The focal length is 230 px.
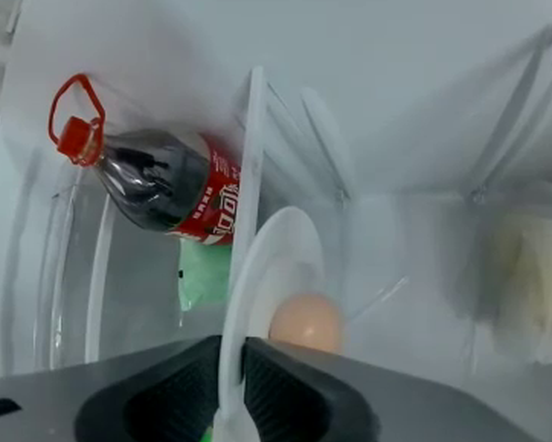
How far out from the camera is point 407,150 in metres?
0.23

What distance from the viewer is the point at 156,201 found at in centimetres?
16.7

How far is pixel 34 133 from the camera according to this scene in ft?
0.59

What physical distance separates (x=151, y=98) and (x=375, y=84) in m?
0.18

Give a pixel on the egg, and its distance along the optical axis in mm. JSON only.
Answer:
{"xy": [307, 322], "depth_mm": 135}

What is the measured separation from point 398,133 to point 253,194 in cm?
16.8

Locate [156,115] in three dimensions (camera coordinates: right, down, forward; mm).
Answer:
(-107, -99, 183)

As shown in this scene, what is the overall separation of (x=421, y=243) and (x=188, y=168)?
33.3 cm

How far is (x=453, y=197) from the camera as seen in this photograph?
31.4cm

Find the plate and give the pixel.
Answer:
(279,252)

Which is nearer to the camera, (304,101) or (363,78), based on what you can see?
(363,78)

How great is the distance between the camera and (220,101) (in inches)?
6.82

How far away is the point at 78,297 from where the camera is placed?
0.630ft

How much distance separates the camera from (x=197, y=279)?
0.26 m

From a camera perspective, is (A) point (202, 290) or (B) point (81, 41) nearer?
(B) point (81, 41)

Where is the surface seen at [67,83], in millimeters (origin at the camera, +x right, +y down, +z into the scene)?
(-161, -114, 124)

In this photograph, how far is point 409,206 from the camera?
0.34 m

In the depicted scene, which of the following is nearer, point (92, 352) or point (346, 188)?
point (92, 352)

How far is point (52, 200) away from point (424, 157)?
1.559 feet
